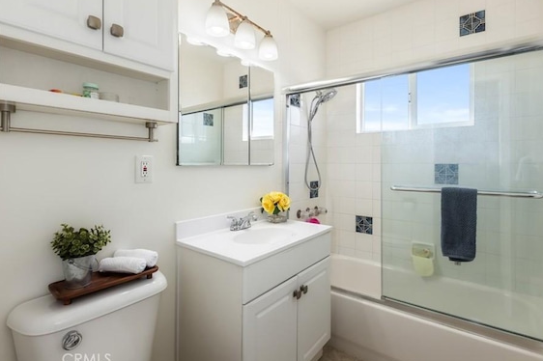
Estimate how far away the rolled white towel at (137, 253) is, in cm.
116.3
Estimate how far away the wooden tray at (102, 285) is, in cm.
99.7
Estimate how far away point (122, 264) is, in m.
1.063
